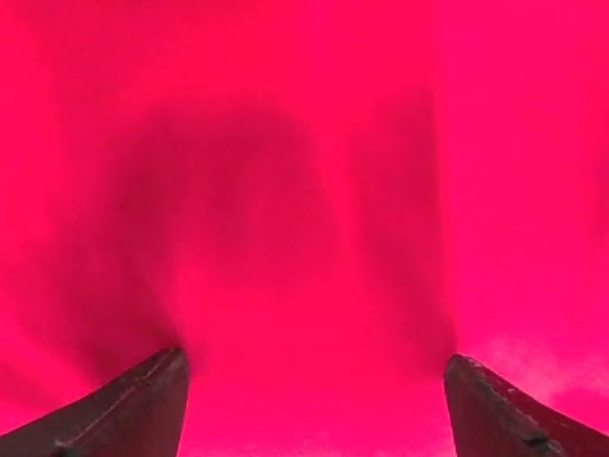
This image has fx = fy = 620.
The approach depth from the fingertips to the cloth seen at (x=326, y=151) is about 37 mm.
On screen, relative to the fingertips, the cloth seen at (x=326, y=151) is higher.
